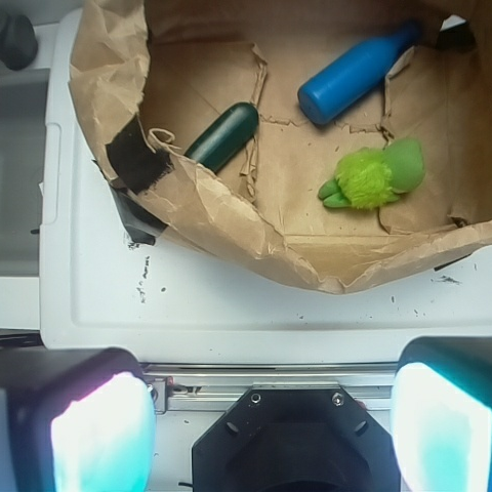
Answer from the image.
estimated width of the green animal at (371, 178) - 4 cm
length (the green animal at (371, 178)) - 7 cm
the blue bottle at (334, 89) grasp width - 3 cm
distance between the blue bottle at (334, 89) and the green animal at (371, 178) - 7 cm
